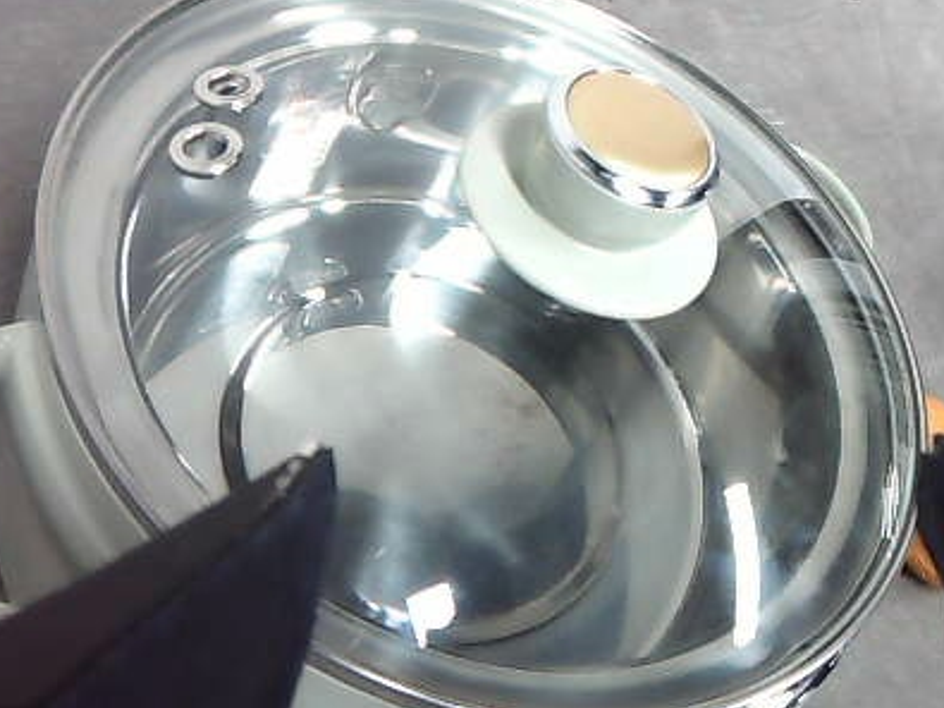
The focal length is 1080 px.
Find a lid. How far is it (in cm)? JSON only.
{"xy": [481, 328], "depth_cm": 38.3}
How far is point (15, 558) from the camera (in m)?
0.273
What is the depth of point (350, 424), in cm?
35.5
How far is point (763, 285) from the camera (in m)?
0.364
